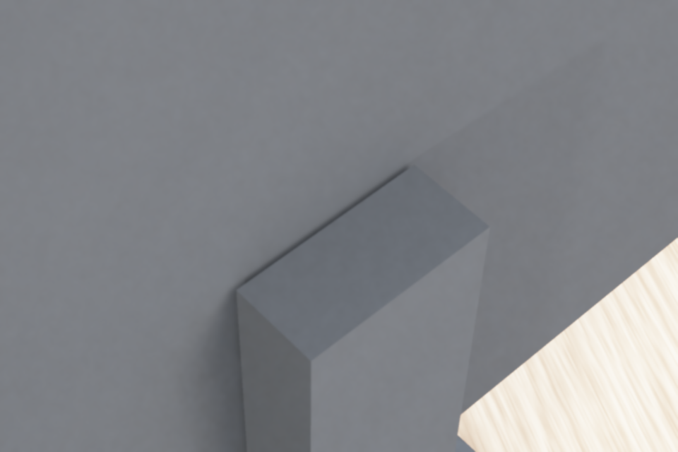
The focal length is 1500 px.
1. Is it more than 60 centimeters from the camera to the surface at <606, 22>?
(1) Yes
(2) No
2
2. If you stretched a string from the surface at <549, 308> straight to the surface at <80, 407>, how long would it be?
(1) 8.2 centimeters
(2) 13.2 centimeters
(3) 21.2 centimeters
3
3. What's the distance to the surface at <188, 373> from the camera position?
(1) 34.4 centimeters
(2) 49.1 centimeters
1
4. Estimate how far from the lens the surface at <549, 308> is.
(1) 49.1 centimeters
(2) 102.0 centimeters
1
5. Say which is more distant from the camera: the surface at <346, 78> or the surface at <563, 246>.
(1) the surface at <563, 246>
(2) the surface at <346, 78>
1
6. Can you tell if the surface at <317, 27> is more than 12 centimeters away from the camera?
(1) Yes
(2) No
1
